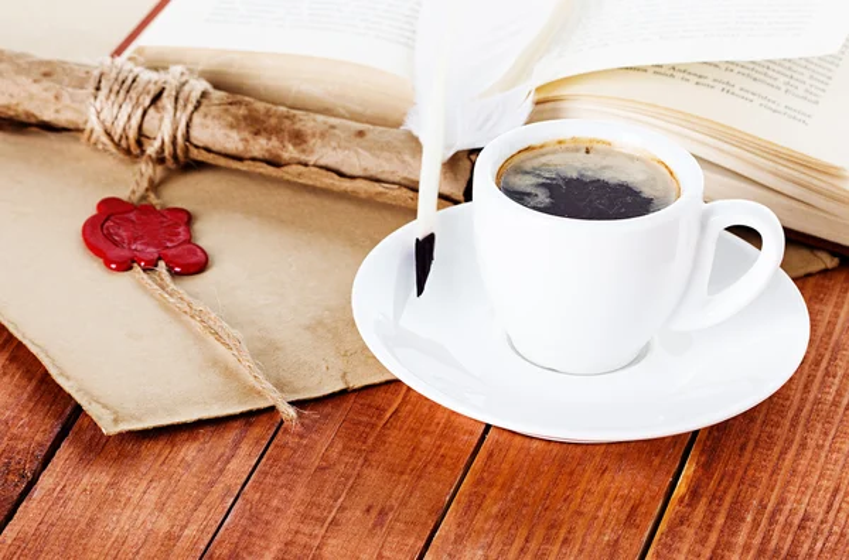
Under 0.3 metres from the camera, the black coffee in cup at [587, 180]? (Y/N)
N.
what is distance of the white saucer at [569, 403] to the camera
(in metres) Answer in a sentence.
The depth is 0.459 metres.
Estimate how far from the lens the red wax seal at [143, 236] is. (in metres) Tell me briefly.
Depth: 0.556 metres.
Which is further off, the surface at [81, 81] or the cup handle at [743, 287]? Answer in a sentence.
The surface at [81, 81], it's more distant.
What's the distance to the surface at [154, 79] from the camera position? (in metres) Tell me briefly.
About 0.590 metres from the camera.
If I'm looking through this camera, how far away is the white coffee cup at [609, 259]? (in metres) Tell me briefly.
0.445 metres or so.
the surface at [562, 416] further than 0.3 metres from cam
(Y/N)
Y.
